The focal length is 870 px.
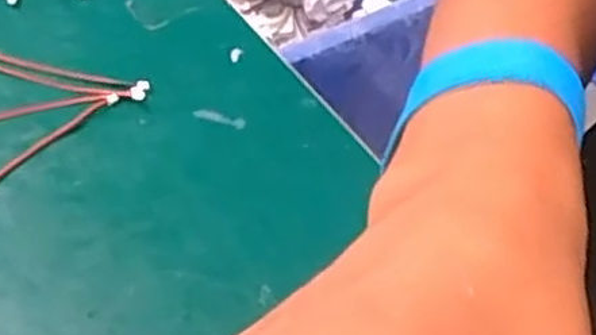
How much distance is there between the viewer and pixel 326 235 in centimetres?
38.5

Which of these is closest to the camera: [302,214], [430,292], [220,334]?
[430,292]

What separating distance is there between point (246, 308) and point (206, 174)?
0.237 ft

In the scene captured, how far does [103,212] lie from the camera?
1.269 ft

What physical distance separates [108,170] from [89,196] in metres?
0.017

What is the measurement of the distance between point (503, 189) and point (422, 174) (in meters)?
0.023

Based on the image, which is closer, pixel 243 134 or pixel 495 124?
pixel 495 124

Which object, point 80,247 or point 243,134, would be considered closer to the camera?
point 80,247

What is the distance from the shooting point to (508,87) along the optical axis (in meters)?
0.241

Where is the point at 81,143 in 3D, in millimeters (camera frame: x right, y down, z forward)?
(-101, -11, 409)

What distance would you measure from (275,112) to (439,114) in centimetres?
19.2

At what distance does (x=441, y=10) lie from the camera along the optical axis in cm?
30.8

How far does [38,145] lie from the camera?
40.7cm

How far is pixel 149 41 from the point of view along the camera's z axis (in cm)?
46.1

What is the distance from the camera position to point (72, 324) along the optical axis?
1.152 ft

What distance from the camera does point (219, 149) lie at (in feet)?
1.366

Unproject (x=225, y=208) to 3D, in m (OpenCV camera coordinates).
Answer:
(-0.033, 0.019, 0.394)

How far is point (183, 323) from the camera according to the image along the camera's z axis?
0.356 meters

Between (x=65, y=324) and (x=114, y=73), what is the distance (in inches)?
5.65

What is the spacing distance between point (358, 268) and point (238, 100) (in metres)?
0.261

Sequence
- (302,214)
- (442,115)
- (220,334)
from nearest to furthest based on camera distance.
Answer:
(442,115) < (220,334) < (302,214)

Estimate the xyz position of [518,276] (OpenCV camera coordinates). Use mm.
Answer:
(46, 22, 180)
